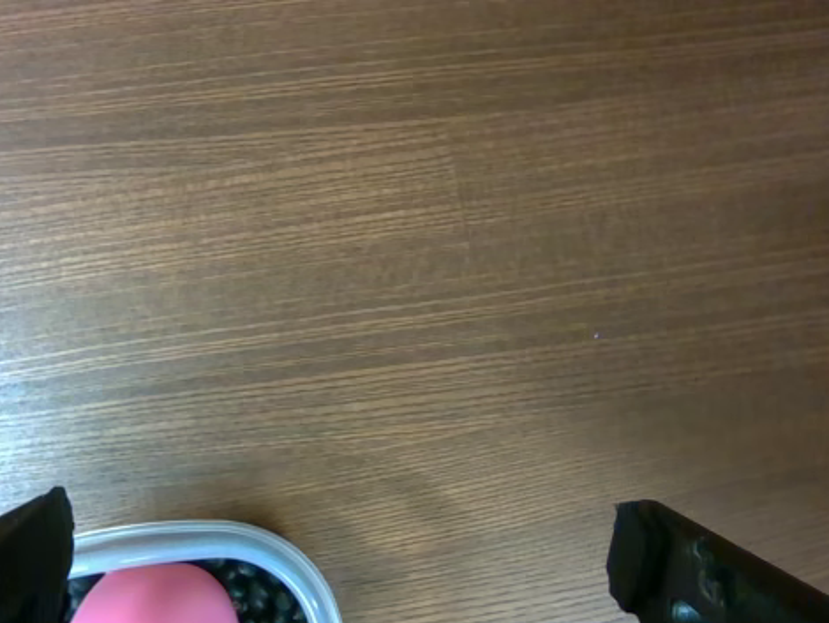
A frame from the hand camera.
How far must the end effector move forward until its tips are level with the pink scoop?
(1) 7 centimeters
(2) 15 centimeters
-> (1)
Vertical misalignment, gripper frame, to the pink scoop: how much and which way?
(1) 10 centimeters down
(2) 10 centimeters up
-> (1)
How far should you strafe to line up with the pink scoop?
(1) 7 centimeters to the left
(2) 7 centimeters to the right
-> (1)
